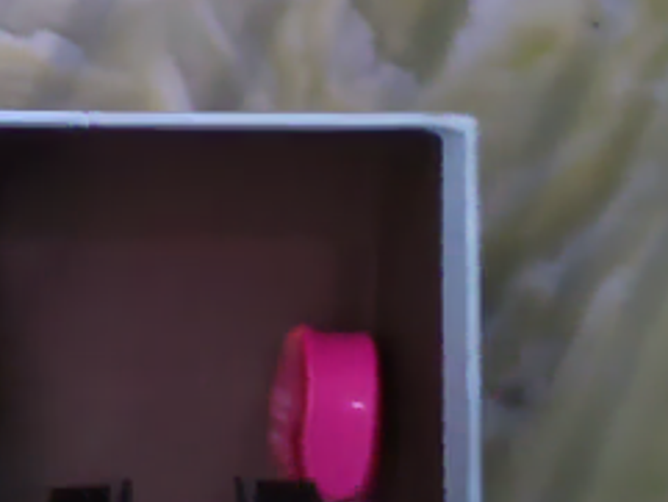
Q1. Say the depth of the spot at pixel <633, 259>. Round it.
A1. Depth: 32 cm.

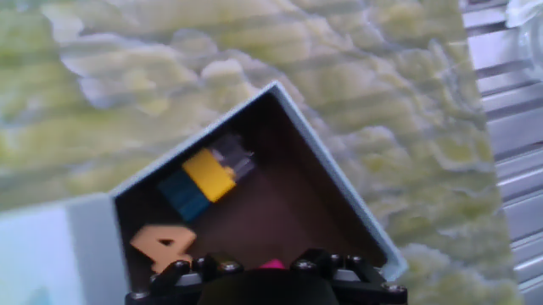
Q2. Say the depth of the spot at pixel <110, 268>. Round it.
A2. Depth: 19 cm.

